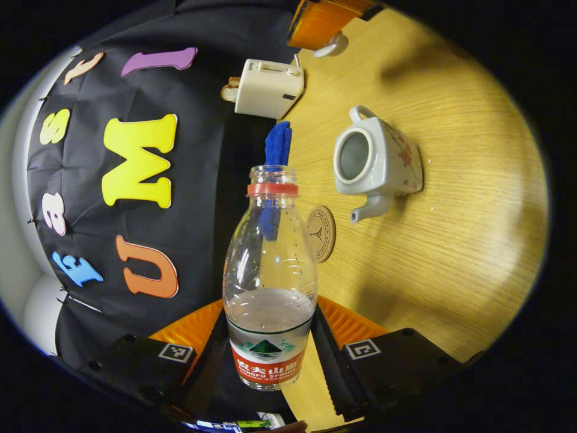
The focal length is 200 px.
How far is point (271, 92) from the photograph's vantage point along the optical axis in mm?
381

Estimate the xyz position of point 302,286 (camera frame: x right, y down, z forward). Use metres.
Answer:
(0.008, 0.044, 0.100)

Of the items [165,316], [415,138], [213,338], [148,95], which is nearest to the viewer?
[213,338]

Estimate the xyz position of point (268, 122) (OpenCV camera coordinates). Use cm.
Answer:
(-6.1, -36.0, 57.0)

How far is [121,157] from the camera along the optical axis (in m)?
0.442

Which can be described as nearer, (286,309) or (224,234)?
(286,309)

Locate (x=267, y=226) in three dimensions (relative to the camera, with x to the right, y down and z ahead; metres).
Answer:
(-0.011, 0.006, 0.100)

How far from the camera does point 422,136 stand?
0.145 m

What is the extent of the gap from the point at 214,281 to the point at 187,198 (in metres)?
0.357

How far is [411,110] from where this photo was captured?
152 mm

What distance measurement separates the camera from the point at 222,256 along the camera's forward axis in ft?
2.044

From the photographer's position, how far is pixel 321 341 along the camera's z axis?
0.088 metres

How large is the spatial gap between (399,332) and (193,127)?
68.1 centimetres

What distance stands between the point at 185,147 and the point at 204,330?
1.992 feet

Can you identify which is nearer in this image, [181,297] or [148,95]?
[148,95]

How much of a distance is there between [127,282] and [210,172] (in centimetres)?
65.9

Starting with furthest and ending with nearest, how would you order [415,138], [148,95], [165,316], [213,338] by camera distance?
[165,316], [148,95], [415,138], [213,338]

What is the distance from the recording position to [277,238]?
99mm

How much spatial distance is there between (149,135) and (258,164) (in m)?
0.404

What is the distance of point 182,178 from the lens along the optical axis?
537 millimetres

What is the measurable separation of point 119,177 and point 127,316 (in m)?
0.746

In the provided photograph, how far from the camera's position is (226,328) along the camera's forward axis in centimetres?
10.4
